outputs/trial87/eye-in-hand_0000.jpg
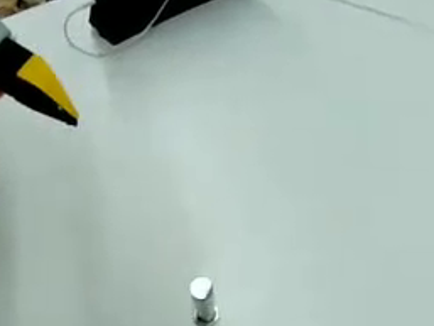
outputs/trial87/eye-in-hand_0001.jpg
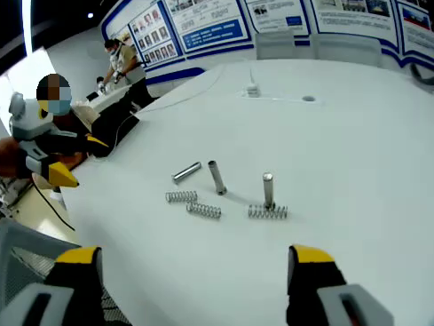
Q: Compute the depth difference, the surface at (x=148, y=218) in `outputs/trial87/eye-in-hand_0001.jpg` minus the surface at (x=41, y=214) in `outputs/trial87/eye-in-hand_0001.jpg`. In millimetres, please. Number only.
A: -1384
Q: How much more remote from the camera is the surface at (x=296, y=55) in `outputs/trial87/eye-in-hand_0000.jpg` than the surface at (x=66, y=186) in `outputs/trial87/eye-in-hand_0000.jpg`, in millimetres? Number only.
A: 98
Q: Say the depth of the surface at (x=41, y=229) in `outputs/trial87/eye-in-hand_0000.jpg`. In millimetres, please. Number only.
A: 254
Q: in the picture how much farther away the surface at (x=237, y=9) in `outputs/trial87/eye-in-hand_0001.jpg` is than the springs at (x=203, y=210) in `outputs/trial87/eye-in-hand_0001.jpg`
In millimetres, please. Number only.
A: 1413
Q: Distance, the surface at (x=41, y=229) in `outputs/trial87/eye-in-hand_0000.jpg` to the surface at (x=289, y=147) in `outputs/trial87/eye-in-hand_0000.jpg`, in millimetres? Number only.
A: 214
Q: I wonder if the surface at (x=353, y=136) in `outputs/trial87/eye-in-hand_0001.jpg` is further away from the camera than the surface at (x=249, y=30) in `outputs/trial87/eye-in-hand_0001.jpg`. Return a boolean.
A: false
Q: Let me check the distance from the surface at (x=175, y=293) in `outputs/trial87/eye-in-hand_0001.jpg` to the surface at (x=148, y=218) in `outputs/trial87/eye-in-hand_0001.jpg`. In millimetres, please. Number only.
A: 138
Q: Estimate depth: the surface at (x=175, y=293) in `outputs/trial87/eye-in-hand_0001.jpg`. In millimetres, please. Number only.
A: 175
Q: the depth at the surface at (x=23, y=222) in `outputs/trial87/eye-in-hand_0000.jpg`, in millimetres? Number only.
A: 259
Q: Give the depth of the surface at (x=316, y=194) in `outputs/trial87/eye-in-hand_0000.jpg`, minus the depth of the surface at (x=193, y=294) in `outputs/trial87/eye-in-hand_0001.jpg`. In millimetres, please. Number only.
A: 95
